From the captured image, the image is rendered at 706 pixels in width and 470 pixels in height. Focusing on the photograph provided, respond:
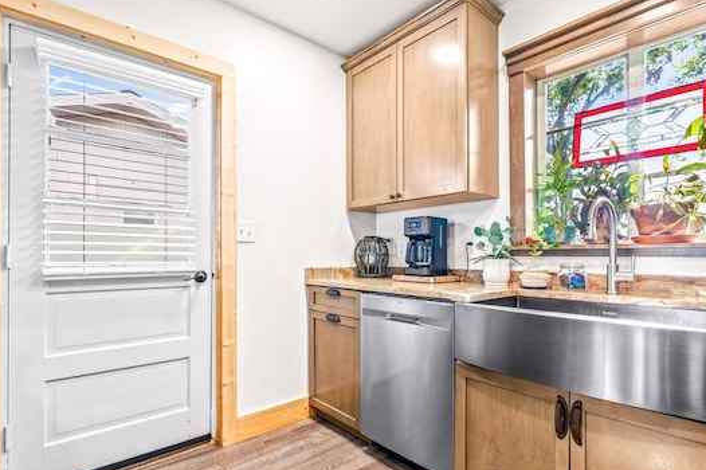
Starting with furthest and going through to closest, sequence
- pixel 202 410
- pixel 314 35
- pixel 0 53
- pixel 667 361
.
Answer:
pixel 314 35 → pixel 202 410 → pixel 0 53 → pixel 667 361

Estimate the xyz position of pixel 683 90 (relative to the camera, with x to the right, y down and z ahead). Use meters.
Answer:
(1.52, -0.66, 1.73)

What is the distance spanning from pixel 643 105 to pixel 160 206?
8.19 ft

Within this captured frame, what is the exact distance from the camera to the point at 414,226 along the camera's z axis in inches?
90.5

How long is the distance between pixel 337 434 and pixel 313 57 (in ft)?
8.12

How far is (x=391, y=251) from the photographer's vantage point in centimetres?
289

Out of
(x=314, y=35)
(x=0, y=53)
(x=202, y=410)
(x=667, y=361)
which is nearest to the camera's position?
(x=667, y=361)

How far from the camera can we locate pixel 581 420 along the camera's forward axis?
1194mm

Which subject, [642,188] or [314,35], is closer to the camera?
[642,188]

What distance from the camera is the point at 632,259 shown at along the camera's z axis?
1702 mm

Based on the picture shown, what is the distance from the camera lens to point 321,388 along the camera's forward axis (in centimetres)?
244

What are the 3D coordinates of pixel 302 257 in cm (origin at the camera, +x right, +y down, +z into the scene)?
(-33, 15, 261)

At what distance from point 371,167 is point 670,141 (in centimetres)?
163

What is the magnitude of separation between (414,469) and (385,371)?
50cm

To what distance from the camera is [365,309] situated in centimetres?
210

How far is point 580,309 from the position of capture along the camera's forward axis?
170 cm

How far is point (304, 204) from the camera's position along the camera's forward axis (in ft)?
8.67

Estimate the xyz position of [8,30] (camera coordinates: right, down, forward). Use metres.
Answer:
(-1.46, -0.87, 1.78)

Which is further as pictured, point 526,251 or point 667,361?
point 526,251

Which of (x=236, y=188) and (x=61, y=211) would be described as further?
(x=236, y=188)

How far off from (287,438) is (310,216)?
1390 mm

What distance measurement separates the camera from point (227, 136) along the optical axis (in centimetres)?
230

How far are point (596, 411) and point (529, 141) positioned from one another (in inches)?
59.9
